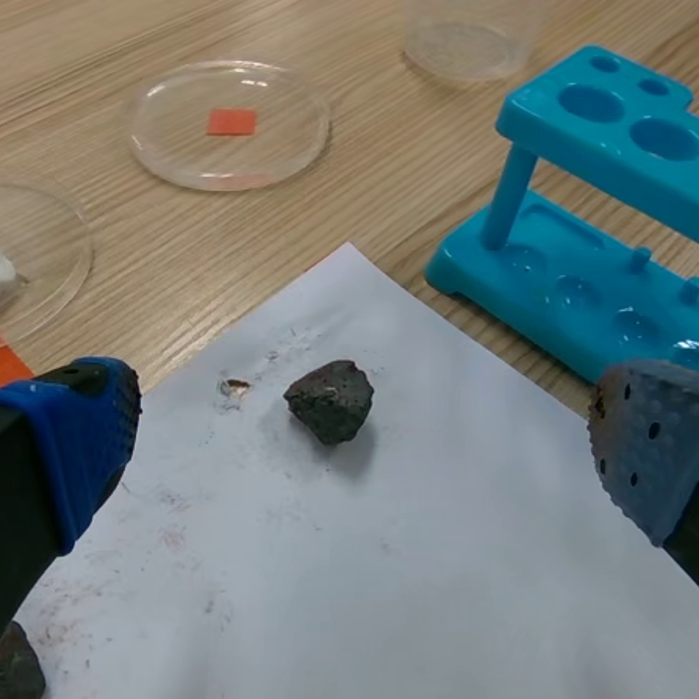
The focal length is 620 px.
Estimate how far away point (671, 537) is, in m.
0.092
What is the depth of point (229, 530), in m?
0.173
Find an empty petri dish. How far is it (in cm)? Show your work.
Location: (230, 122)
Edges: (127, 125), (329, 125)
Size in pixels = 329 − 127 = 202 px
Actual size ≈ 9.1 cm
Distance = focal length × actual size ÷ size in pixels = 620 × 9.1 ÷ 202 = 27.9 cm
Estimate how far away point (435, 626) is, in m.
0.161
